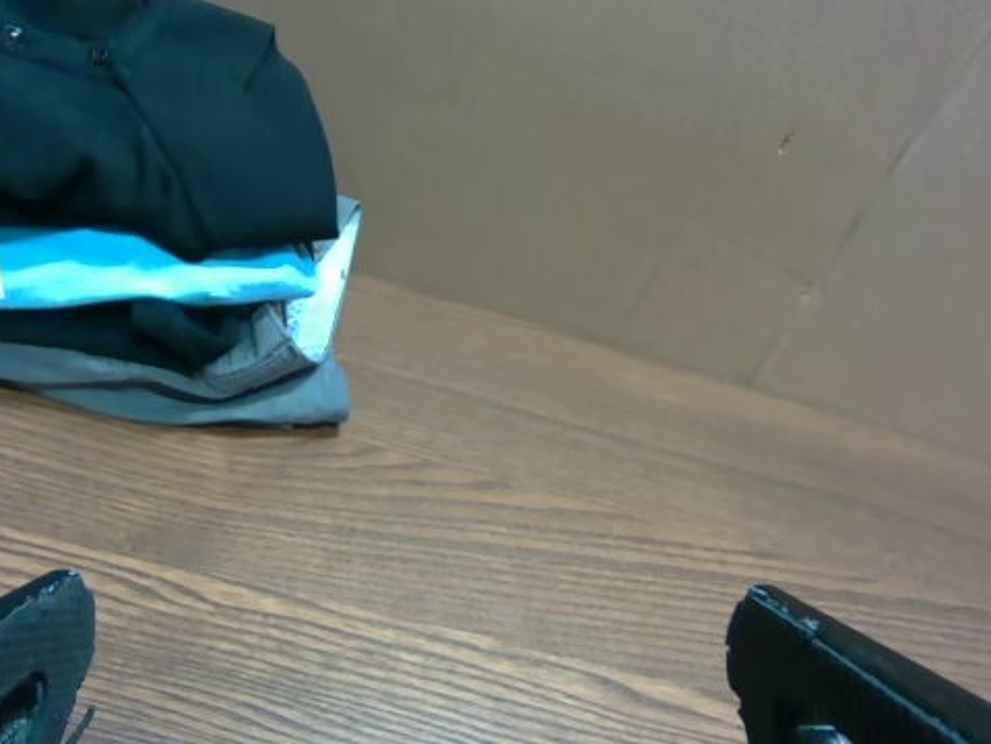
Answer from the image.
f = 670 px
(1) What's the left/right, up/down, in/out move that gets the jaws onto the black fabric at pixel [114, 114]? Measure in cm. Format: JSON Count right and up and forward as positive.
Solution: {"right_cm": -14.0, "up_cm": 4.4, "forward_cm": 25.9}
